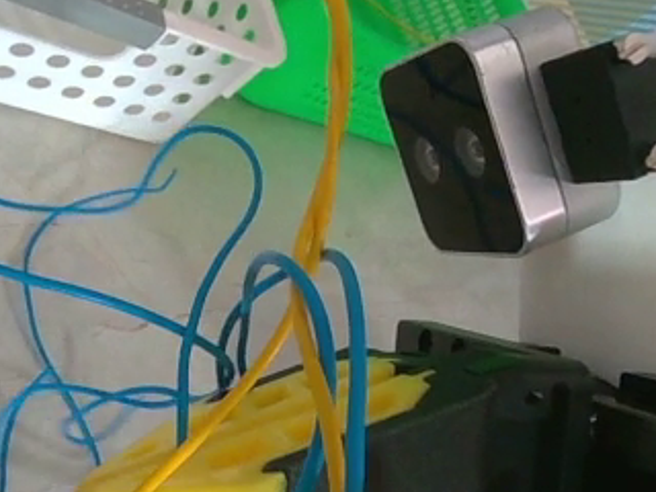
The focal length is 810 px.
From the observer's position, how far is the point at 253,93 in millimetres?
440

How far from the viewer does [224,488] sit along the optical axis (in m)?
0.115

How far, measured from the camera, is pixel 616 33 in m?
0.769

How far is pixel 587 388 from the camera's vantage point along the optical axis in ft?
0.457

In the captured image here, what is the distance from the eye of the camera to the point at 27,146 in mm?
334

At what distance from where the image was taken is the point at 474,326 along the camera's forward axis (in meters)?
0.519

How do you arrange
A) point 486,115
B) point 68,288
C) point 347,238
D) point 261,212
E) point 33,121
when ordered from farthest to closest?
point 347,238, point 261,212, point 33,121, point 68,288, point 486,115

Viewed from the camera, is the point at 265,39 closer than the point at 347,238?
Yes

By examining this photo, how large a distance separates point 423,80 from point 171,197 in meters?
0.239

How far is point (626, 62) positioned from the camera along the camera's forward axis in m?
0.136

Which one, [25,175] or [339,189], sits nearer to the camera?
[25,175]

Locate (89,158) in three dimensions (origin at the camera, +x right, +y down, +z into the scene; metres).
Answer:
(-0.104, -0.038, 0.355)

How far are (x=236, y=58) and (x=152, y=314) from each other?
11.0cm

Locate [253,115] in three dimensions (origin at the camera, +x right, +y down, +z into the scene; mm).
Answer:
(-42, -72, 457)

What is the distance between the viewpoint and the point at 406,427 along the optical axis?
0.119m

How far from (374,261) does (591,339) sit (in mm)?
309

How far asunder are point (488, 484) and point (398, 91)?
0.262ft

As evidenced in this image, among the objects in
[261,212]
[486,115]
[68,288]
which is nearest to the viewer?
[486,115]

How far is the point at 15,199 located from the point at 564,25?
0.790 feet

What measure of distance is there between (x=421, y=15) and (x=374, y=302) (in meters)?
0.264

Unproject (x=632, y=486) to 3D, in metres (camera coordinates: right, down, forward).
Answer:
(0.052, 0.041, 0.134)

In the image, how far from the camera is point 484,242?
0.157 meters
